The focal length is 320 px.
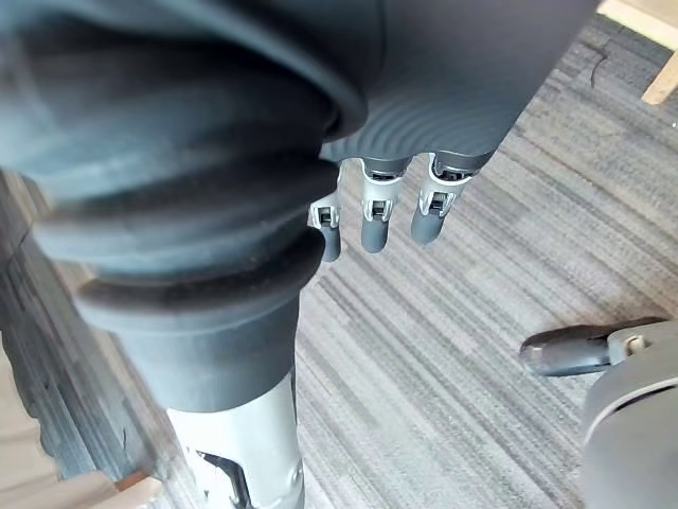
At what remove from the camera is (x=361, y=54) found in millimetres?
53

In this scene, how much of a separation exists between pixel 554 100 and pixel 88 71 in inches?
25.47

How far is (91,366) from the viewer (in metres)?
0.941

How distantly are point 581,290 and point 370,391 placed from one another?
0.388m

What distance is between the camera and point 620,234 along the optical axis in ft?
1.539

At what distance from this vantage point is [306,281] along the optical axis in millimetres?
70

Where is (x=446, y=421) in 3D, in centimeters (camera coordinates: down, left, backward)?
(26.8, -19.9, -55.4)

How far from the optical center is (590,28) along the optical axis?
48.3 centimetres

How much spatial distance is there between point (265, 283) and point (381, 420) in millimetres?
619

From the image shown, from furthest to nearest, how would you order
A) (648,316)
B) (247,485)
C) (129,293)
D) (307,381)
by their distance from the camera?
1. (307,381)
2. (648,316)
3. (247,485)
4. (129,293)

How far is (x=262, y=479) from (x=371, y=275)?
21.53 inches

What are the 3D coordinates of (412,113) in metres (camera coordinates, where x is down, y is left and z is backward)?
(-0.035, -0.019, -0.074)

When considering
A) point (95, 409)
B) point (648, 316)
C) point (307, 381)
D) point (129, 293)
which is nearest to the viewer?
point (129, 293)

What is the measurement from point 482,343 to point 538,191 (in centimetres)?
26.1

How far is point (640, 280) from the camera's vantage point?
459 millimetres

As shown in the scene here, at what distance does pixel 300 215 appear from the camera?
65 millimetres

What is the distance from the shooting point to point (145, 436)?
847 mm

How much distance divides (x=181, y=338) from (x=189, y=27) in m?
0.049

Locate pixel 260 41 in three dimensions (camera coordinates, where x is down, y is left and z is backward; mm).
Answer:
(-30, 10, -43)

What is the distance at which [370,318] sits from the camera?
616 mm

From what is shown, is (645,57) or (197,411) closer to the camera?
(197,411)

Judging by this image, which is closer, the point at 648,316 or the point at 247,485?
the point at 247,485

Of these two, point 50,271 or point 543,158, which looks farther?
point 50,271
